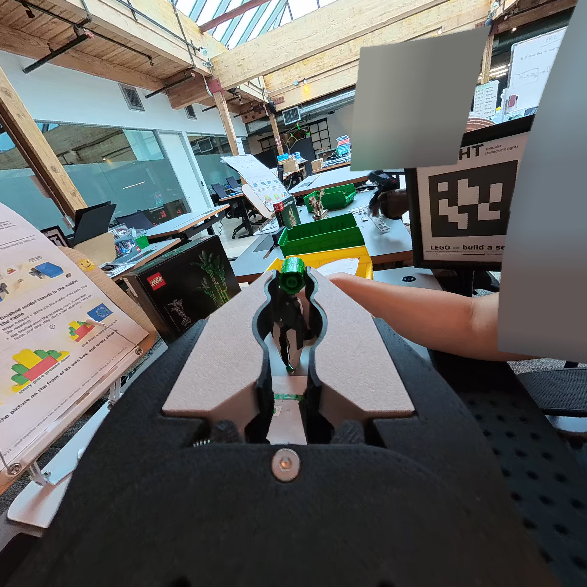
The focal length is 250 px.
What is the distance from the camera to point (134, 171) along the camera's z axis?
4930 mm

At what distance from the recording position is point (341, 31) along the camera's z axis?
4581 millimetres

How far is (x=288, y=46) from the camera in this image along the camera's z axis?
4869 millimetres

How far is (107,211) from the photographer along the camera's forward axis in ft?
5.25

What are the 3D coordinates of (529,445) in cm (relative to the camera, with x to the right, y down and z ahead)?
(26.6, 17.2, 27.8)

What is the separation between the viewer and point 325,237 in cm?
84.1

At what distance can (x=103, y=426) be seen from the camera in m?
0.06

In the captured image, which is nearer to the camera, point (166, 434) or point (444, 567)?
point (444, 567)

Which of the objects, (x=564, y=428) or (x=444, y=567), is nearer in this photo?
(x=444, y=567)

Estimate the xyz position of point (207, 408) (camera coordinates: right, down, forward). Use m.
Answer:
(-0.023, 0.030, 0.064)

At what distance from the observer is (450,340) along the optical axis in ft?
1.25

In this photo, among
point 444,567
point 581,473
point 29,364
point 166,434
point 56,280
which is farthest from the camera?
point 56,280

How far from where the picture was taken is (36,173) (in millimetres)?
2351

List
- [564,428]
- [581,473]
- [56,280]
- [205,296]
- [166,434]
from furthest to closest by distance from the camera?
1. [564,428]
2. [205,296]
3. [56,280]
4. [581,473]
5. [166,434]

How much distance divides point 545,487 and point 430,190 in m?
0.54

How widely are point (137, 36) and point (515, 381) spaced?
5728 millimetres

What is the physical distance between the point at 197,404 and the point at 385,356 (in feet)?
0.19

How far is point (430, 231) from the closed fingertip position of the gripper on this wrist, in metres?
0.60

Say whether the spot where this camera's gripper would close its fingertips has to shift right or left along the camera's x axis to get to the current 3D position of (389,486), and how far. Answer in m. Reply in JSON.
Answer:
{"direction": "right", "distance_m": 0.019}

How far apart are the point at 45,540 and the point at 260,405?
0.154 ft

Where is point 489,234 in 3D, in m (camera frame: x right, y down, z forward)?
(0.436, -0.131, 0.549)

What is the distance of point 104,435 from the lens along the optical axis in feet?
0.19

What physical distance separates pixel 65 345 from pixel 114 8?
5.26m

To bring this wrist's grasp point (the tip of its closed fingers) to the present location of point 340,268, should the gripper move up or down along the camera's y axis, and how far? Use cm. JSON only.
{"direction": "up", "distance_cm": 5.2}

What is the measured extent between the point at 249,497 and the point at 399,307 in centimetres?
40.8

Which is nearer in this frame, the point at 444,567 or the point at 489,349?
the point at 444,567

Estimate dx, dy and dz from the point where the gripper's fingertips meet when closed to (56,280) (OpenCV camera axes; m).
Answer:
(-0.377, -0.006, 0.240)
